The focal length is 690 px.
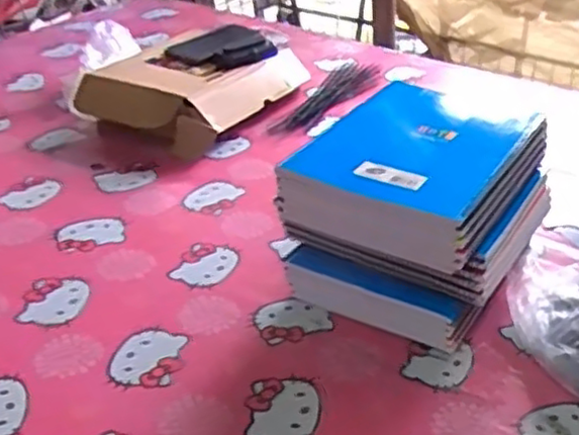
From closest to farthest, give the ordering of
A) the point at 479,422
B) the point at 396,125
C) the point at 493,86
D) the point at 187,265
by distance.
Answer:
the point at 479,422
the point at 396,125
the point at 187,265
the point at 493,86

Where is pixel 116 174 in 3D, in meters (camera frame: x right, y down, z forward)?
(-0.239, -0.058, 1.094)

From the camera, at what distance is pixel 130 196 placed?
1041 millimetres

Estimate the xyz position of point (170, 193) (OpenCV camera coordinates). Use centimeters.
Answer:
(-15.8, -3.0, 103.7)

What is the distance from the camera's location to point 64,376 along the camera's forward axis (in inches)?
29.64

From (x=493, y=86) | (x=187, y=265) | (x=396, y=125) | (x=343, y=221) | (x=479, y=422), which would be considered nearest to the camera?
(x=479, y=422)

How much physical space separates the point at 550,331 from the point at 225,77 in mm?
719

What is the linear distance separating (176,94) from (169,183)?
144mm

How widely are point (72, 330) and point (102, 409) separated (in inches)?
5.29

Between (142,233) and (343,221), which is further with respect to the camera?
(142,233)

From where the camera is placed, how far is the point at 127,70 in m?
1.186

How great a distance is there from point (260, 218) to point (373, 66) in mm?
557

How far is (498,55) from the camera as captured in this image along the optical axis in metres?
2.200

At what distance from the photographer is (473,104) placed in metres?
1.413

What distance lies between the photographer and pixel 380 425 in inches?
25.42

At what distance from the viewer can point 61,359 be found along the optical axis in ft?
2.528

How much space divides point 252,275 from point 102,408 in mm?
235

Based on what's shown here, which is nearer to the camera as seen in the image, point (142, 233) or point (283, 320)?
point (283, 320)

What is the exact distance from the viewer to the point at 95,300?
33.31 inches

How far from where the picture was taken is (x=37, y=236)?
0.966 m

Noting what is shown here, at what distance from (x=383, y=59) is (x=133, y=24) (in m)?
0.569

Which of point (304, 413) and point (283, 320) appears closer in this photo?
point (304, 413)

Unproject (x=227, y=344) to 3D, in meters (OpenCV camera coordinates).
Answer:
(-0.062, 0.139, 0.773)
